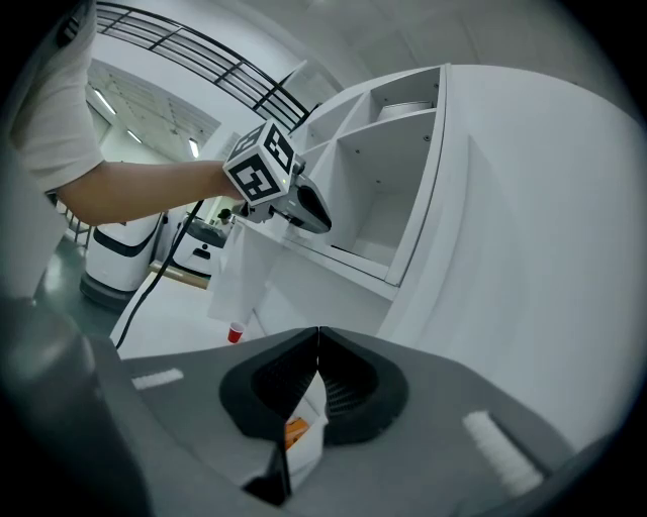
- the small red cup located at <235, 334> distance to camera (mm): 569
- pixel <219, 303> distance to camera (mm): 658
- camera depth of pixel <270, 326> (mm): 636
